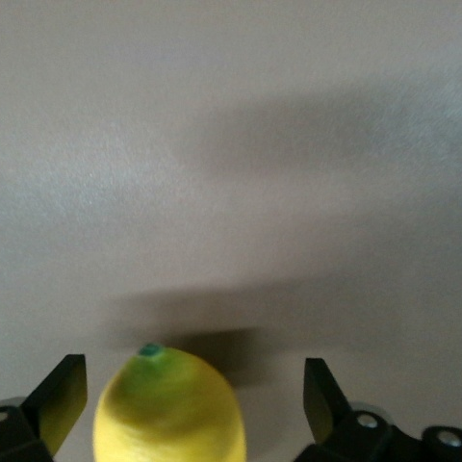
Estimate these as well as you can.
Query: How long is a straight line from the fingertips to the lemon? [centimetres] Number only.
Result: 4.1
